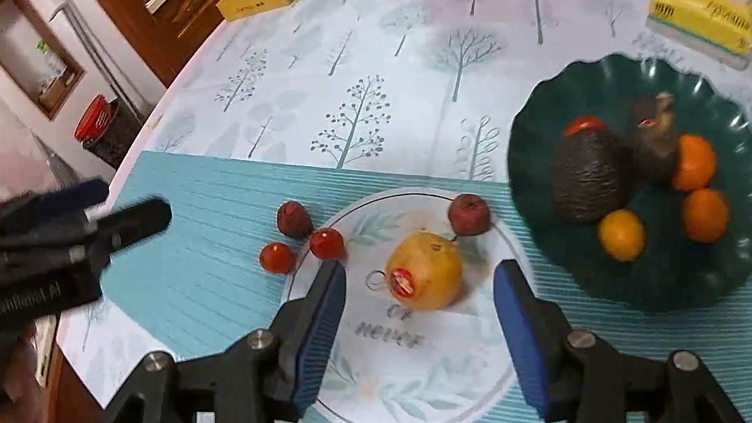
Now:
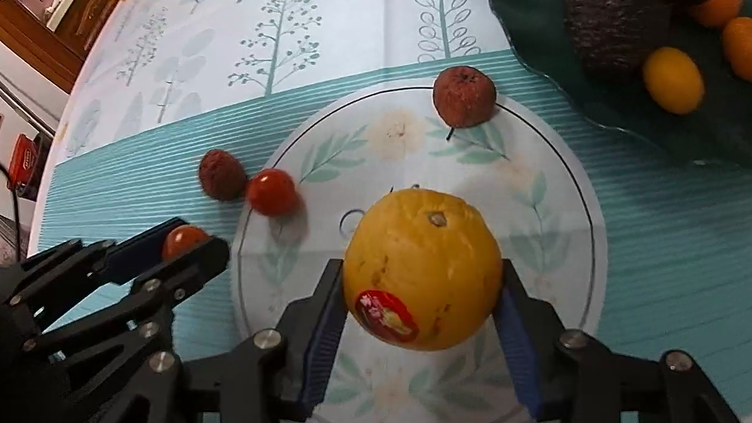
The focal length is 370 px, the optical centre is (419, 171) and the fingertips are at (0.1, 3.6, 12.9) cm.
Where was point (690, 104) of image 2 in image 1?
[628, 256]
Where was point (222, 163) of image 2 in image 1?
[296, 212]
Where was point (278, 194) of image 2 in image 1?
[331, 247]
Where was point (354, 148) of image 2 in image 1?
[390, 229]
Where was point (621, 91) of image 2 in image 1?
[579, 235]
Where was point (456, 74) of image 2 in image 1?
[466, 200]
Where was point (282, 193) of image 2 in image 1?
[334, 247]
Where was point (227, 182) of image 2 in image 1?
[296, 226]
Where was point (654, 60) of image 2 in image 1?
[610, 218]
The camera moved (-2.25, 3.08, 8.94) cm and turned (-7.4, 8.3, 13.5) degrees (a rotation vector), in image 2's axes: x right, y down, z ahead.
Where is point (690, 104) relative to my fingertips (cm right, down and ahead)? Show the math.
In image 1: (628, 256)
Lens distortion: too large to triangulate
Depth by eye ≈ 14.5 cm
Right of the camera ≈ 13.5 cm
Down from the camera ≈ -3.3 cm
From the fingertips = (right, down, depth) - fingertips = (13.5, -3.3, 14.5) - (0.1, 3.6, 12.9) = (13.4, -6.9, 1.6) cm
Between the fingers? no
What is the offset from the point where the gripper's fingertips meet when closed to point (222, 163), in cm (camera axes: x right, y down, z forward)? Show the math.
In image 1: (296, 212)
Lens distortion: too large to triangulate
Depth by eye ≈ 19.4 cm
Right of the camera ≈ -11.5 cm
Down from the camera ≈ -0.4 cm
From the fingertips = (right, down, depth) - fingertips = (-11.5, -0.4, 19.4) - (0.1, 3.6, 12.9) = (-11.6, -4.0, 6.5) cm
Between the fingers? no
